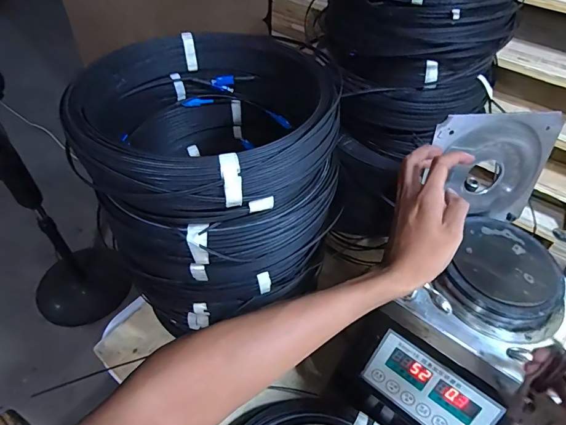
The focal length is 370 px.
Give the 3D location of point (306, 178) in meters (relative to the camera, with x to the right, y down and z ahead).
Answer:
(0.026, -0.039, 0.416)

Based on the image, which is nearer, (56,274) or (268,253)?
(268,253)

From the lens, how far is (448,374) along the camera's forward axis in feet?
1.493

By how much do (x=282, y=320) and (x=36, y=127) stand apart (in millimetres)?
2728

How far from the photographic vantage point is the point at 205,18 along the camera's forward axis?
1.437 m

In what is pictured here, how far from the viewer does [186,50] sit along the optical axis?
0.513 m

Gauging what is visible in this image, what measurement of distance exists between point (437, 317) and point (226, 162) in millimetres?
315

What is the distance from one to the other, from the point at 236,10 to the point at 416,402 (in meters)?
1.431

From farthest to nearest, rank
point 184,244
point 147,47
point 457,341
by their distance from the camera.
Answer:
point 147,47 > point 457,341 > point 184,244

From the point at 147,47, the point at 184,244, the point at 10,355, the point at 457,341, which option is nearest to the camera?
the point at 184,244

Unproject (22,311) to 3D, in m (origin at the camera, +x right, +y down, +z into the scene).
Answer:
(-1.124, 0.426, 1.585)

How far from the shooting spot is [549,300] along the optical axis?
43.7 cm

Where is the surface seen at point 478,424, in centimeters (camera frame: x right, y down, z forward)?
(23.5, 25.4, 44.1)

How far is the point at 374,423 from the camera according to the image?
52.4 cm

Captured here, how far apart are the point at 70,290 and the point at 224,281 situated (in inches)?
59.34

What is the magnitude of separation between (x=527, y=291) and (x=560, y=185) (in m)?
0.555

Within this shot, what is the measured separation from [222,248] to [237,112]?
28.6 centimetres

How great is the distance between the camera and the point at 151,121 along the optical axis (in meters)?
0.529

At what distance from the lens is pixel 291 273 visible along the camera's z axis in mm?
495

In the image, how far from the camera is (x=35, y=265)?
1.630 m

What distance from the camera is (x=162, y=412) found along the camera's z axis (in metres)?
0.272

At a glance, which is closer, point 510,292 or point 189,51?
point 510,292

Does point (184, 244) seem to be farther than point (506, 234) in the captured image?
No
